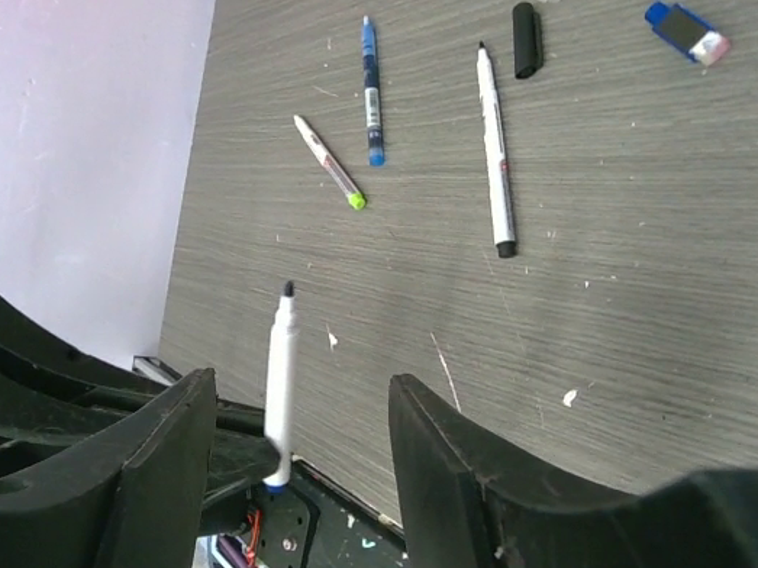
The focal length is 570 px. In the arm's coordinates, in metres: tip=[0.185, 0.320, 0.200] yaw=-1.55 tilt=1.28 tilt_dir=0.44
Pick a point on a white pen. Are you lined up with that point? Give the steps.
White pen: pixel (496, 157)
Going straight down, the gripper lands at: (635, 401)
Error right in the image ≈ -0.054 m
Error up in the image ≈ 0.138 m
Image right, in the arm's axes = (cos(yaw), sin(yaw)) = (cos(-1.55), sin(-1.55)) = (0.021, -1.000)
Image up, in the arm's axes = (-sin(yaw), cos(yaw)) = (1.000, 0.021)
Move = error right × image right + error up × image up = -0.054 × (0.021, -1.000) + 0.138 × (1.000, 0.021) = (0.137, 0.057) m
New position = tip + move = (0.185, 0.320) + (0.137, 0.057) = (0.322, 0.377) m
Length of the move = √(0.137² + 0.057²) = 0.148 m
Lined up (within 0.02 m)? 0.148 ≥ 0.02, so no
